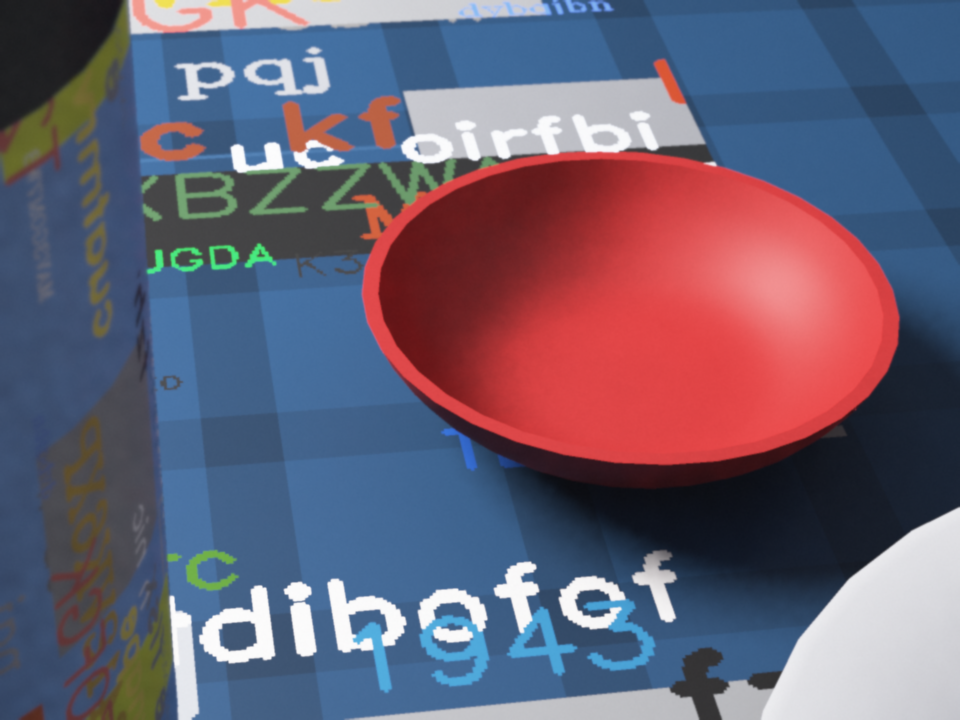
- What's the distance between pixel [568, 705] and the bowl at pixel [629, 316]?
- The segment joining pixel [568, 705] and the bowl at pixel [629, 316] has a length of 106 mm.
- How much distance separates the camera from the bowl at pixel [629, 316]?
- The z-distance from the camera to the bowl at pixel [629, 316] is 427 mm.
- Give me the range from the camera to pixel [746, 567].
- In this image, the depth of pixel [746, 567] is roughly 375 mm.
- Determine the distance from pixel [745, 543] to pixel [795, 673].
- Measured in 3D, the distance from pixel [745, 543] to pixel [795, 673] is 52 mm.
- Which lies at the greater depth: pixel [795, 673] or pixel [91, 560]?
- Out of pixel [795, 673] and pixel [91, 560], the one further from the camera is pixel [795, 673].
- Which object has the greater depth, pixel [360, 363] or pixel [568, 705]?
- Of pixel [360, 363] and pixel [568, 705], the one farther from the camera is pixel [360, 363].
